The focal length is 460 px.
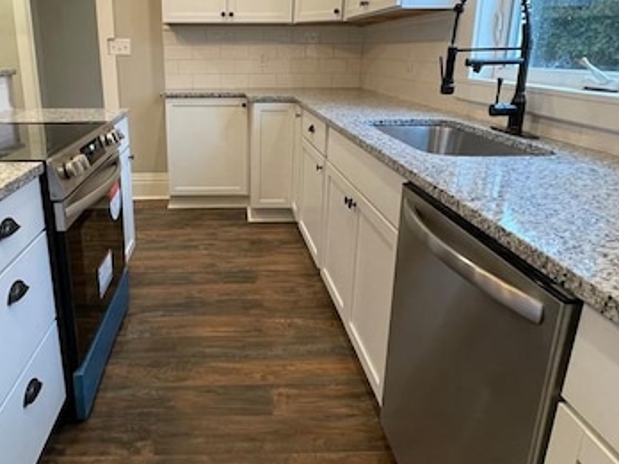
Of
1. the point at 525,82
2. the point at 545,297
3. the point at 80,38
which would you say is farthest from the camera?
the point at 80,38

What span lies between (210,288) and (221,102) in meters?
1.47

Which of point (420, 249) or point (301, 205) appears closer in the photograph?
point (420, 249)

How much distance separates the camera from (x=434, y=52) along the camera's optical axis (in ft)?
8.22

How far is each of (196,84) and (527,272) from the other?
126 inches

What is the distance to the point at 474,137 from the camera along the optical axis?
6.29 ft

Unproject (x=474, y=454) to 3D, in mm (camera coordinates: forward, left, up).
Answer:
(1026, -301, -420)

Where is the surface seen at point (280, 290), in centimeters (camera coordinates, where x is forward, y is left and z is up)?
(242, 17, -29)

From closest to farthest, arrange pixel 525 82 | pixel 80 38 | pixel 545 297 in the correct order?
pixel 545 297 → pixel 525 82 → pixel 80 38

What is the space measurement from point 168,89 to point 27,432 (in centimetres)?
284

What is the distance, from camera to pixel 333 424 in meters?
1.67

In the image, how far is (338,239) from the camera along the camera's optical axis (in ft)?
6.74

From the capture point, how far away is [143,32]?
3.30 m

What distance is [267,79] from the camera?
11.7 ft

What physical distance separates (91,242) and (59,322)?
30cm

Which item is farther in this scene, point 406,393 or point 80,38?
point 80,38

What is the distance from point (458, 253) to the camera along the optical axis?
3.28 ft

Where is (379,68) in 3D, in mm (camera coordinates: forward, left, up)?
(3286, -468, 1170)

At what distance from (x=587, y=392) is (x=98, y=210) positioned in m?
1.46

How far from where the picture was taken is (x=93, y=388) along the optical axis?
159 cm

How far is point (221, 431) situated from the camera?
5.18ft

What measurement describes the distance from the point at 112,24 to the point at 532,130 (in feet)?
9.70

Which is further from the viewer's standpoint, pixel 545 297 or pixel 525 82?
pixel 525 82
